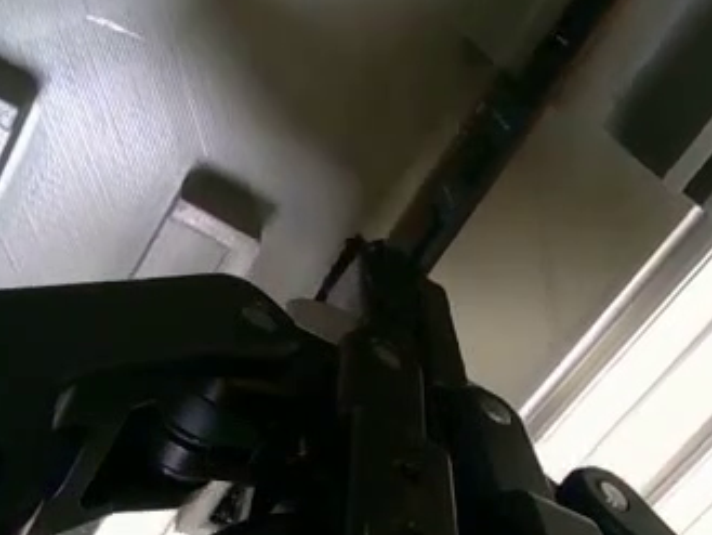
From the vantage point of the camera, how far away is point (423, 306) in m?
0.137

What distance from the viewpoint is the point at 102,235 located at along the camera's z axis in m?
0.165

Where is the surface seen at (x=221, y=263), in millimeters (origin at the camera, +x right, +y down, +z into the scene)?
(-25, -1, 162)

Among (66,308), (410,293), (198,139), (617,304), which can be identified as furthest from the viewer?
(617,304)

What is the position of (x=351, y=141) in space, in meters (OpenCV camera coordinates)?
(-0.001, -0.023, 0.162)

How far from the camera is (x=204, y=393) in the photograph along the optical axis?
0.105m

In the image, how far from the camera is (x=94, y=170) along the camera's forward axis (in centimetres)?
16.0

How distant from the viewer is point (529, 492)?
0.098m

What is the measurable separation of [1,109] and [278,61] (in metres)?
0.048

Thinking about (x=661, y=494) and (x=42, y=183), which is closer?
(x=42, y=183)

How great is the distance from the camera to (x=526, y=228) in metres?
0.172

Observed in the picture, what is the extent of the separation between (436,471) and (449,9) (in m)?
0.090

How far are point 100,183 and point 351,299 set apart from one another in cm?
5.3

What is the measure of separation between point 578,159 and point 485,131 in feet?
0.068

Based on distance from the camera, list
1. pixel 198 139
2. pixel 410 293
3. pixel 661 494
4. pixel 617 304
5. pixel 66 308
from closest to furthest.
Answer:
pixel 66 308 → pixel 410 293 → pixel 198 139 → pixel 617 304 → pixel 661 494

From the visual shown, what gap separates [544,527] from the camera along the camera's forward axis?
3.52 inches

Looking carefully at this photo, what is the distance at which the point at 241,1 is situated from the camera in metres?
0.150

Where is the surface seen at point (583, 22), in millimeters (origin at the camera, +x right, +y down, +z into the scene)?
(36, -39, 140)

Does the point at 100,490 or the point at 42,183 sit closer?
the point at 100,490

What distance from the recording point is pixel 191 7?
150mm

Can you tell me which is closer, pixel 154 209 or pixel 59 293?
pixel 59 293

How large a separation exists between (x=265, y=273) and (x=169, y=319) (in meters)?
0.068

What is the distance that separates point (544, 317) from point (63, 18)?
0.109 m
